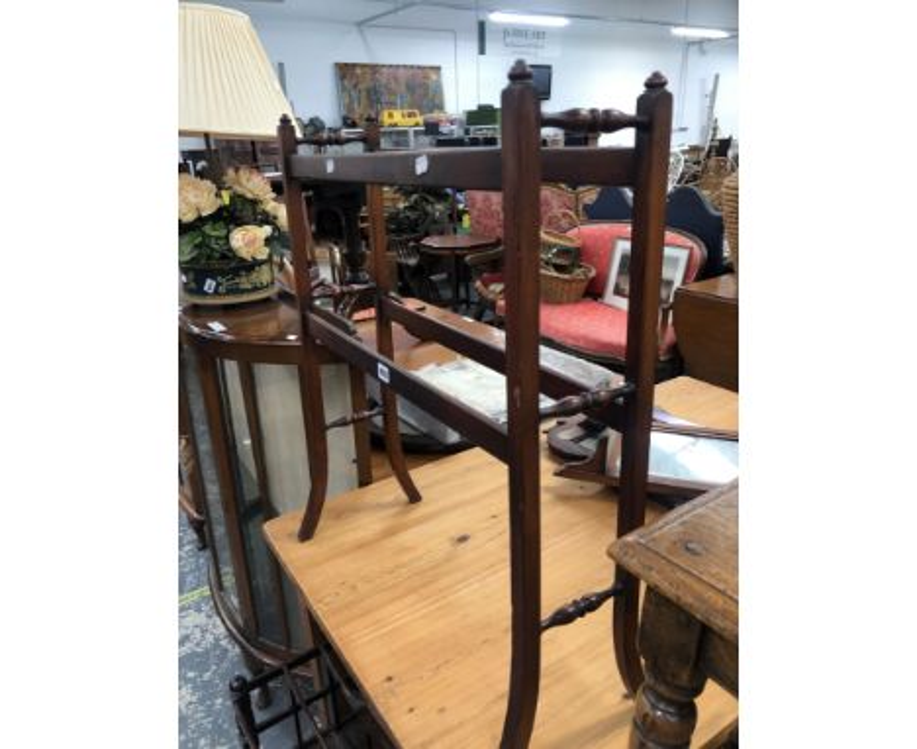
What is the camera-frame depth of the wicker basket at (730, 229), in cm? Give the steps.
Edges: (735, 170), (735, 274)
Real size across the view ≈ 34.6 cm
Size in the image = 274 - 170 = 104 px
Focal length ≈ 660 px
Distance = focal length · real size / size in the image = 660 · 34.6 / 104 = 219.6 cm
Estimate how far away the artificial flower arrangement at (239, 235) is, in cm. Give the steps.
Edges: (232, 166), (232, 304)
Real size across the view ≈ 28.1 cm
Size in the image = 304 - 166 = 138 px
Distance = focal length · real size / size in the image = 660 · 28.1 / 138 = 134.4 cm
